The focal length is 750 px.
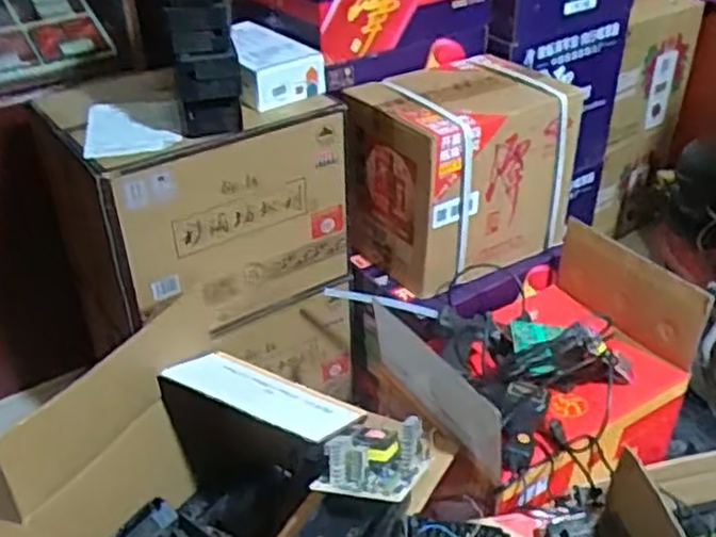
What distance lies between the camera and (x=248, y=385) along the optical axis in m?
1.09

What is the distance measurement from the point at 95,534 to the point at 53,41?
748 millimetres

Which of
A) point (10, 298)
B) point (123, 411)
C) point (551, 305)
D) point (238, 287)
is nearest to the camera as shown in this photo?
point (123, 411)

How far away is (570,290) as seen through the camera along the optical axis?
1.25m

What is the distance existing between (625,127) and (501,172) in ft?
2.35

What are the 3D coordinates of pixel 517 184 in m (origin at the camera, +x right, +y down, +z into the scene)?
(0.252, -0.132, 1.188)

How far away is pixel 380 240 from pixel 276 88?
1.010 feet

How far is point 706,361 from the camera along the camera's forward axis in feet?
4.67

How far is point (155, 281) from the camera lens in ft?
3.40

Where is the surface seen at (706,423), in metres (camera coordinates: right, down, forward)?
(0.631, 0.280, 1.359)

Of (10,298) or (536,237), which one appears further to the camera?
(10,298)

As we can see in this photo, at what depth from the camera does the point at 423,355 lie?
1.05 metres

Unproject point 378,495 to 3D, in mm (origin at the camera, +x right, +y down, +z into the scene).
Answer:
(23, 252, 832)

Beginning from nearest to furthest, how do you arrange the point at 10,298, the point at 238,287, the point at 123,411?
1. the point at 123,411
2. the point at 238,287
3. the point at 10,298

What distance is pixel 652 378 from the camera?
1115 millimetres

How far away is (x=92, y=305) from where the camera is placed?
54.85 inches

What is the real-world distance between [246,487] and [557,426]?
0.49 m

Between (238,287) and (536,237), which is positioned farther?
(536,237)

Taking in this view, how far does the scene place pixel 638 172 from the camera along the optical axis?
1868mm

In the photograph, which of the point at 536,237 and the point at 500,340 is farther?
the point at 536,237

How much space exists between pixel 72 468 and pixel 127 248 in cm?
29.2

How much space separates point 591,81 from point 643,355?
0.59 m

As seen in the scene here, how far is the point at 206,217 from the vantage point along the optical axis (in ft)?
3.42
